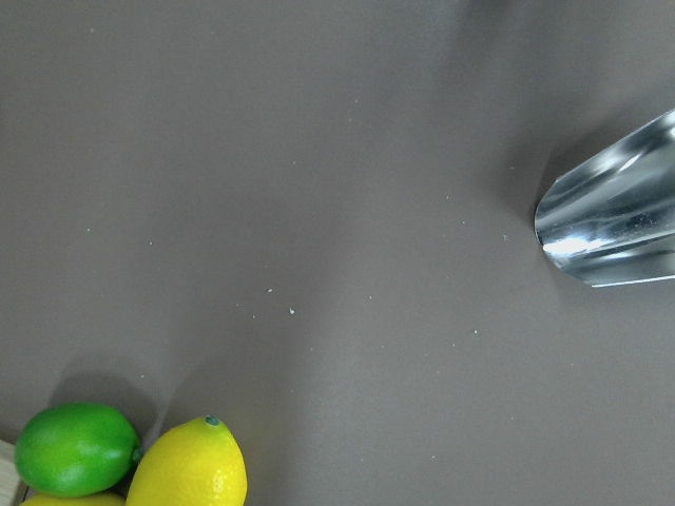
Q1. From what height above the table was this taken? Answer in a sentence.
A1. It's 0.309 m up.

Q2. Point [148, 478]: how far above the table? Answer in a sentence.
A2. Its height is 0.050 m.

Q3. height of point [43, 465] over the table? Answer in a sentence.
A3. It's 0.049 m up.

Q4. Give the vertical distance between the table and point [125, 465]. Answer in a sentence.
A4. Its height is 0.032 m.

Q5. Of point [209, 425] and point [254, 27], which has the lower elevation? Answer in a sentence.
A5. Point [254, 27] is lower.

